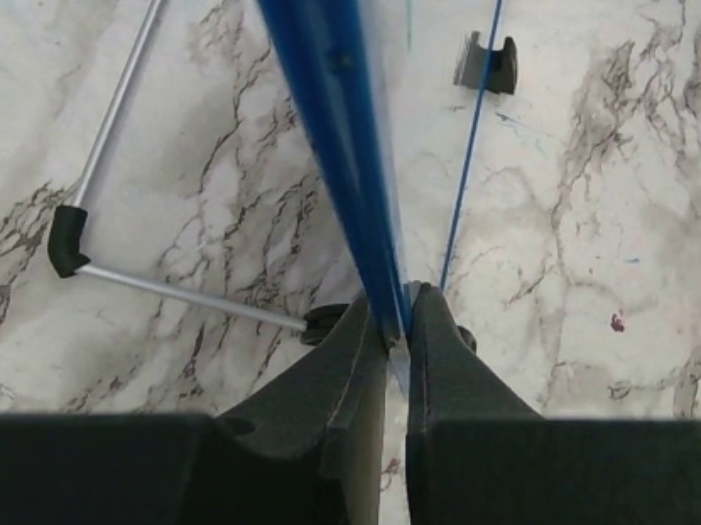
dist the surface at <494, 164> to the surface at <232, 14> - 14 cm.
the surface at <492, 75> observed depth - 32 cm.
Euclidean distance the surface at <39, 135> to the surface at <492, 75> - 20 cm.
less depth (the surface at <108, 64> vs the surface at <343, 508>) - The surface at <343, 508>.
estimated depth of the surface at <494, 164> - 32 cm.
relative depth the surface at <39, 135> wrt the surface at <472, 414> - 19 cm.
